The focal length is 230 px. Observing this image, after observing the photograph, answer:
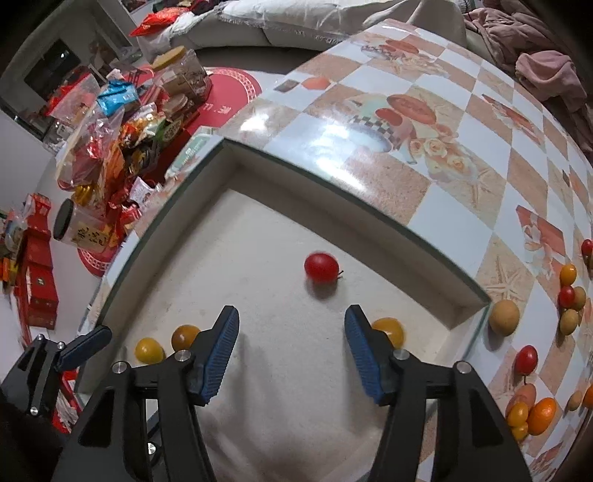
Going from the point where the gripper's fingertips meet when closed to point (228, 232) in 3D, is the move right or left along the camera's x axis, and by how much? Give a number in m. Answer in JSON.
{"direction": "left", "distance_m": 0.047}

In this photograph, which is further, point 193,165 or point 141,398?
point 193,165

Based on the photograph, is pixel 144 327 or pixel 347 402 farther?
pixel 144 327

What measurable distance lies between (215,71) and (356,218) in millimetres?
818

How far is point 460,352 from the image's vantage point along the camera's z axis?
92 millimetres

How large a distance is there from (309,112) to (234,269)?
158 mm

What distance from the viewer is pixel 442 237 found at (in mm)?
136

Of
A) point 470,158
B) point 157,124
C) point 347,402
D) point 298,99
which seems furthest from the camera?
point 157,124

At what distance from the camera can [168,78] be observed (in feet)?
1.342

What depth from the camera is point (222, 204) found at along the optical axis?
17.2 cm

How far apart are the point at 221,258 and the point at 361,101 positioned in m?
0.194

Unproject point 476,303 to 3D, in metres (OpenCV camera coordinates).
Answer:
(0.110, 0.030, 0.099)

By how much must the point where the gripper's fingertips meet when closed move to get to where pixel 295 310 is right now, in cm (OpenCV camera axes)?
(0.1, 0.0, 1.1)

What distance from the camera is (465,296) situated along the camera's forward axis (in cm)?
10.5

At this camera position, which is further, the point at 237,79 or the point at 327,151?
the point at 237,79

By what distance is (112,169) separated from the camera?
0.360 meters

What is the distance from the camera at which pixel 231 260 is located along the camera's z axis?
15.7 cm

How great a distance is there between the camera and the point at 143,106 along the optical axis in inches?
18.93

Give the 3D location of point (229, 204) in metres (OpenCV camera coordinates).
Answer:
(-0.047, -0.037, 0.170)

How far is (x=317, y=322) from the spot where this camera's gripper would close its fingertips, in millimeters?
18

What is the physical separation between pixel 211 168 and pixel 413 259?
153mm

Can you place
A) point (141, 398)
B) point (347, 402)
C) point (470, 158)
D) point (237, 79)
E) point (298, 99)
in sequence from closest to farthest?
point (141, 398), point (347, 402), point (470, 158), point (298, 99), point (237, 79)

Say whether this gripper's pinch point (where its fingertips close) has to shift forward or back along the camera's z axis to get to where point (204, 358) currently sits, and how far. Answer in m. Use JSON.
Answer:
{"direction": "back", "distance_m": 0.055}

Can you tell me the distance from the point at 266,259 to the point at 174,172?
1.123ft

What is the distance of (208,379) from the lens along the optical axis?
0.222ft

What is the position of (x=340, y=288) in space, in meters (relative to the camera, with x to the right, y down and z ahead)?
(0.031, 0.022, 0.139)

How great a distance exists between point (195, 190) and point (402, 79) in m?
0.252
